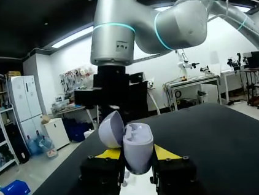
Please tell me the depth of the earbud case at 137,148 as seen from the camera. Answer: 89 millimetres.
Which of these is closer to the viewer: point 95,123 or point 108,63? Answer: Point 108,63.
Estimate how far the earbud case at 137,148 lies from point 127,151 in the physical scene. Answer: 10 millimetres.
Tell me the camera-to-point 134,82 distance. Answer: 2132 millimetres.
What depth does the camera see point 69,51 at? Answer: 3341 millimetres.
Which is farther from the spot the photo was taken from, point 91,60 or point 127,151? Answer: Point 91,60.
